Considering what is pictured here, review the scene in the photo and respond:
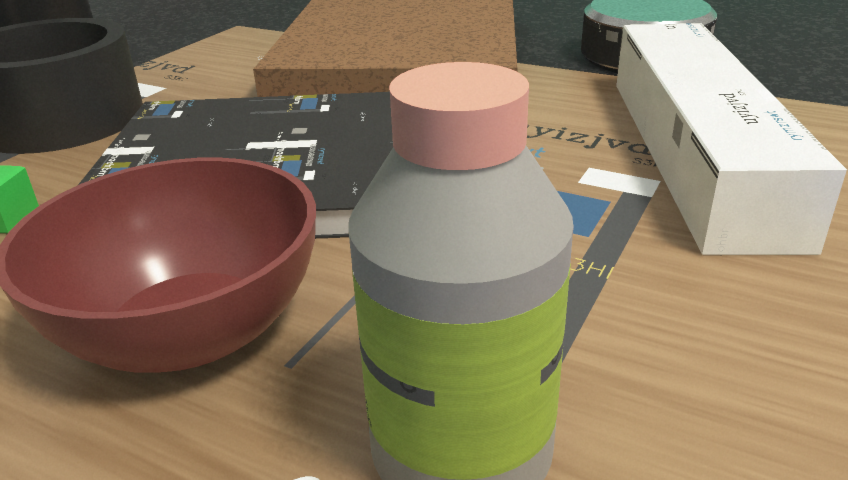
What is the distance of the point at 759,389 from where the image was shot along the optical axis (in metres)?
0.229

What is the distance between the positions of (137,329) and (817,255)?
25.3 cm

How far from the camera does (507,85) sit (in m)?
0.156

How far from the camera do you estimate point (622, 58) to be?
436mm

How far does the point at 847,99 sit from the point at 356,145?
29.1 centimetres

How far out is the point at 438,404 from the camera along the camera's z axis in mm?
172

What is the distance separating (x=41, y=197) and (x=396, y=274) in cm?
26.9

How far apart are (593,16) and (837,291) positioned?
267mm

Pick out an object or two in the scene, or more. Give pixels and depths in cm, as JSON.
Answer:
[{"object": "bottle", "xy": [461, 283], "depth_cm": 15.2}]

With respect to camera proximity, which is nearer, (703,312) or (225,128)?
(703,312)

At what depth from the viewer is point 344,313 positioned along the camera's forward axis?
26.9 centimetres

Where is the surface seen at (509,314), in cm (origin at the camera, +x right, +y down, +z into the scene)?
(1.9, 1.6, 15.9)

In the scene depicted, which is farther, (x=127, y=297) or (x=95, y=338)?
(x=127, y=297)

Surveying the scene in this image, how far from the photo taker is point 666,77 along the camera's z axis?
1.167ft

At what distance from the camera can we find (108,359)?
0.705ft

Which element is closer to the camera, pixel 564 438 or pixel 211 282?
pixel 564 438

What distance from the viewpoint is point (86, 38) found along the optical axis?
44.9cm

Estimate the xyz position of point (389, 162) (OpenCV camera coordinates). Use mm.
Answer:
(-8, -17, 164)
